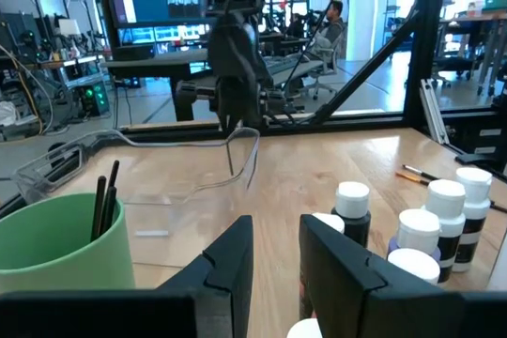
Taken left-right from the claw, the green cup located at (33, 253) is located 16.2 cm left.
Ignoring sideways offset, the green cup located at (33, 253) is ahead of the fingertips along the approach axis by 8.5 cm.
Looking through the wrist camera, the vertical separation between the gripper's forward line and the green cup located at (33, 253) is 7.3 cm down.
